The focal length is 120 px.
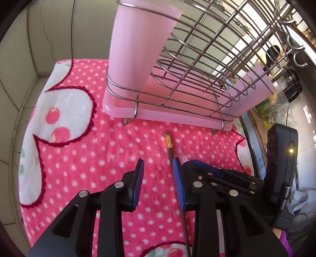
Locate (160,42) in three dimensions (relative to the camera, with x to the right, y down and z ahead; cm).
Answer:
(0.2, -8.5, 9.5)

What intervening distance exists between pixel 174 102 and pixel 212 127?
0.312ft

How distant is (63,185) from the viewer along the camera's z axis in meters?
0.12

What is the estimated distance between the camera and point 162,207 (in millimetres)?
152

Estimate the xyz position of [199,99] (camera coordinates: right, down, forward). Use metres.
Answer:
(0.079, -0.060, 0.222)

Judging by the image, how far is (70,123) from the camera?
0.15 m

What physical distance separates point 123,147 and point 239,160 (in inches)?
10.64

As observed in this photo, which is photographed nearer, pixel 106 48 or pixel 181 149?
pixel 181 149

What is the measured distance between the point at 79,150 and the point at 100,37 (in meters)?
0.77

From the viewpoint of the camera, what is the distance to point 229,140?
272 millimetres

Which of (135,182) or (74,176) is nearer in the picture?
(135,182)

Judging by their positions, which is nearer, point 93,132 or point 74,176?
point 74,176

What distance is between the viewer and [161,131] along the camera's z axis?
0.685ft

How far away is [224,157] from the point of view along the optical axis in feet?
0.78

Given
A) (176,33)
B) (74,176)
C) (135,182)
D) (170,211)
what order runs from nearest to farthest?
(135,182) → (74,176) → (170,211) → (176,33)

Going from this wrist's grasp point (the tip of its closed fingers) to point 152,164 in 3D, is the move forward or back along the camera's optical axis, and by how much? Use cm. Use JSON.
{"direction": "forward", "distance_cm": 4.6}

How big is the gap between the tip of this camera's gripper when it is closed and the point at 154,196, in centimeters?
6.6

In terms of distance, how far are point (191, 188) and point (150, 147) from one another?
0.393 ft

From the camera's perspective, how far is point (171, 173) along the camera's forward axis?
0.18 metres

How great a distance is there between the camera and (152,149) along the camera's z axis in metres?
0.19

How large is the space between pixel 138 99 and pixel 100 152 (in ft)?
0.31

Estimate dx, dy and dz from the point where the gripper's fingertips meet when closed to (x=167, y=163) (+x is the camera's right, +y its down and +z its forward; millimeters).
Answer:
(14, 17, 54)

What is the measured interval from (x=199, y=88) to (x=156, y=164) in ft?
0.58

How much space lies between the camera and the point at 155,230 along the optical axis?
0.13 meters

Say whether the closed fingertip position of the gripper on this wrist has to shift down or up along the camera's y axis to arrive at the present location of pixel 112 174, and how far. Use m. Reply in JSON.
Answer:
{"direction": "down", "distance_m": 0.025}

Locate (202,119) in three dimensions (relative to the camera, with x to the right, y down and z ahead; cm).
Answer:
(8.0, -1.9, 20.8)

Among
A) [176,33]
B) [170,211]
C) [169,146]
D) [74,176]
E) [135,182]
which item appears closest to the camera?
[135,182]
